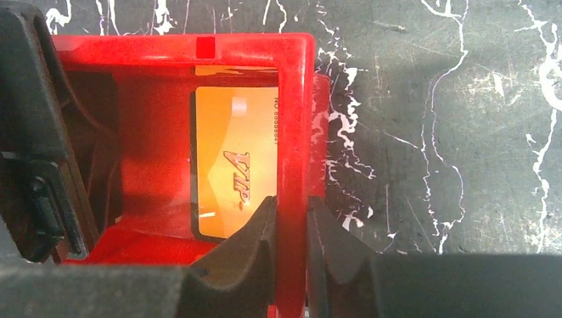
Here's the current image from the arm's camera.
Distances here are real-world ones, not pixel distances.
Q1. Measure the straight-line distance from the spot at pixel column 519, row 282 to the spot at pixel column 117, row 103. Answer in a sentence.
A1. As the crow flies, the spot at pixel column 519, row 282 to the spot at pixel column 117, row 103 is 217 mm.

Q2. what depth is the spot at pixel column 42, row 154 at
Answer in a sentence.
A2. The camera sees the spot at pixel column 42, row 154 at a depth of 137 mm.

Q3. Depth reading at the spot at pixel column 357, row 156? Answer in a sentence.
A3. From the look of it, the spot at pixel column 357, row 156 is 188 mm from the camera.

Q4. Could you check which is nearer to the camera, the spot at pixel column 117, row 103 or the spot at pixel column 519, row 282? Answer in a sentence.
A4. Between the spot at pixel column 519, row 282 and the spot at pixel column 117, row 103, the nearer to the camera turns out to be the spot at pixel column 519, row 282.

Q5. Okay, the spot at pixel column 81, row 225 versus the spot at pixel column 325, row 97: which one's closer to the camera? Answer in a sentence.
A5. Of the spot at pixel column 325, row 97 and the spot at pixel column 81, row 225, the one nearer the lens is the spot at pixel column 81, row 225.

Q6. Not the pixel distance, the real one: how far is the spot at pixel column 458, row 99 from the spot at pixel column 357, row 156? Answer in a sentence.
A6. The vector from the spot at pixel column 458, row 99 to the spot at pixel column 357, row 156 has a length of 54 mm.

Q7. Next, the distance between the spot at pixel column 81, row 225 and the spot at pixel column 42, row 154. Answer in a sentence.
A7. In the real scene, the spot at pixel column 81, row 225 and the spot at pixel column 42, row 154 are separated by 32 mm, point to point.

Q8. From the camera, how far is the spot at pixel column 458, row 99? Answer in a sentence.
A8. The camera is separated from the spot at pixel column 458, row 99 by 167 mm.

